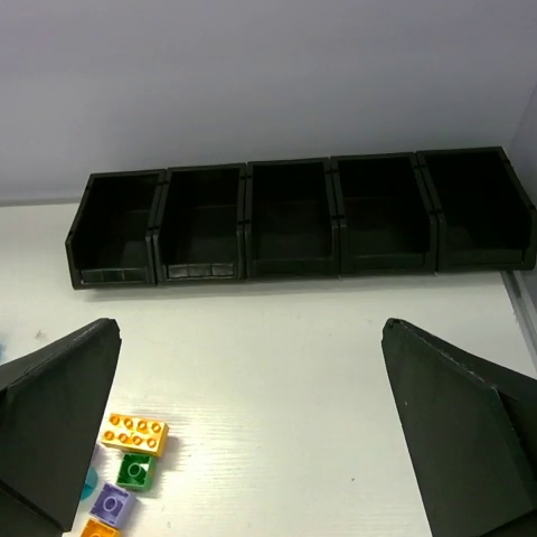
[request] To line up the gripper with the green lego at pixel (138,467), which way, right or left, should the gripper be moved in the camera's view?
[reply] left
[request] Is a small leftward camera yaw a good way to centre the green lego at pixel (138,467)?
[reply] yes
